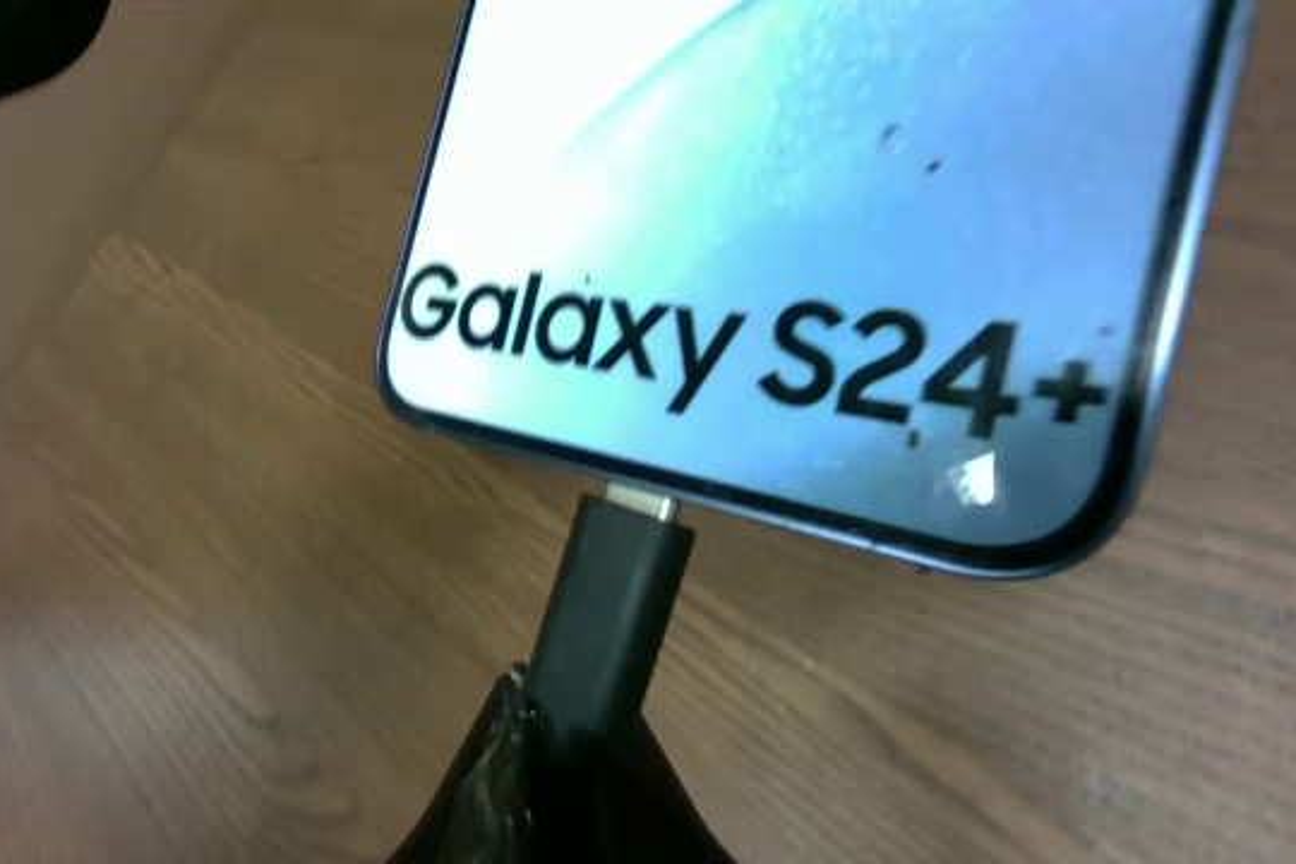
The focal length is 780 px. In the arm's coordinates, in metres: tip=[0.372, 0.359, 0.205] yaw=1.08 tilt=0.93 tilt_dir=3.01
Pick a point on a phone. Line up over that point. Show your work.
Phone: at (805, 231)
Where the gripper would land: (842, 754)
Offset right in the image ≈ 0.037 m, ignoring height (the point only appears left of the landing spot because of the viewpoint)
Offset up in the image ≈ 0.035 m
Image right, in the arm's axes = (cos(yaw), sin(yaw)) = (cos(1.08), sin(1.08)) = (0.471, 0.882)
Image up, in the arm's axes = (-sin(yaw), cos(yaw)) = (-0.882, 0.471)
Move = offset right × image right + offset up × image up = 0.037 × (0.471, 0.882) + 0.035 × (-0.882, 0.471) = (-0.013, 0.049) m
Goal = tip + move = (0.372, 0.359) + (-0.013, 0.049) = (0.359, 0.408) m
Distance to move = √((-0.013)² + 0.049²) = 0.051 m
Lined up to begin with (within 0.02 m)? 0.051 ≥ 0.02, so no
